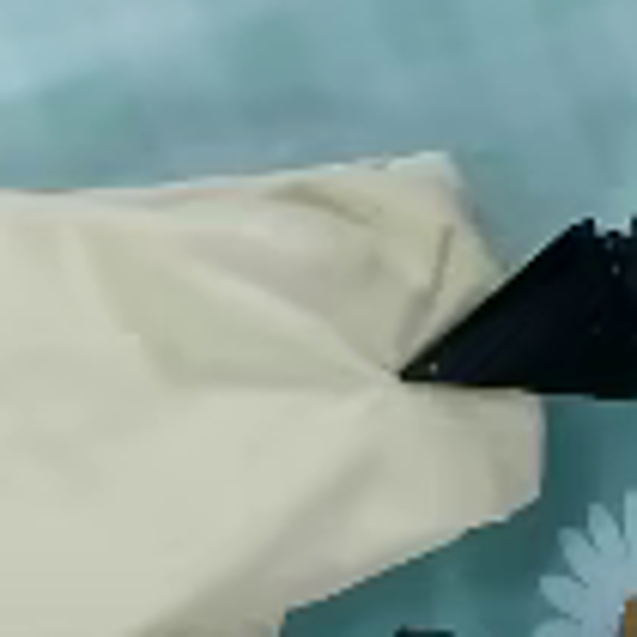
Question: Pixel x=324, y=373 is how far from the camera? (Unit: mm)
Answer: 487

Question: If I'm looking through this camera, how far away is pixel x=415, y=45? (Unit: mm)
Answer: 591

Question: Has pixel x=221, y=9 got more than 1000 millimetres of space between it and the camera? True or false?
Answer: False

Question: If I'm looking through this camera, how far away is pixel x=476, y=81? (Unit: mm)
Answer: 603

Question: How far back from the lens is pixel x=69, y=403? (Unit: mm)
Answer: 453

